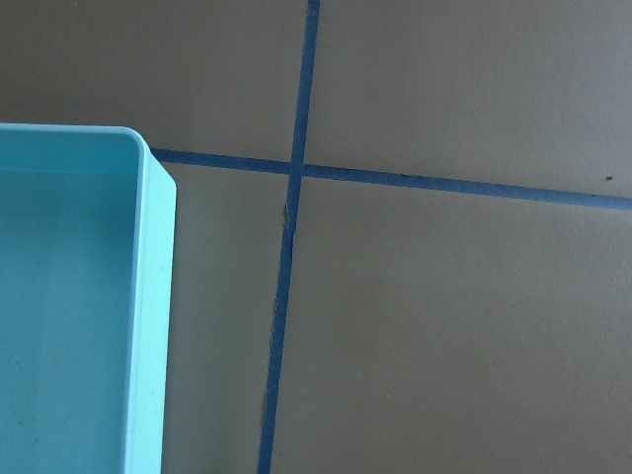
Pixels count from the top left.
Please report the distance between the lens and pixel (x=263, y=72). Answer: It's roughly 37.5 centimetres from the lens.
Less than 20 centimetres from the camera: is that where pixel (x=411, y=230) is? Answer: no
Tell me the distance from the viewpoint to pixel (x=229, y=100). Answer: It's roughly 37.3 centimetres from the lens.
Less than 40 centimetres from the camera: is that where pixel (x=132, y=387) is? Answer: yes
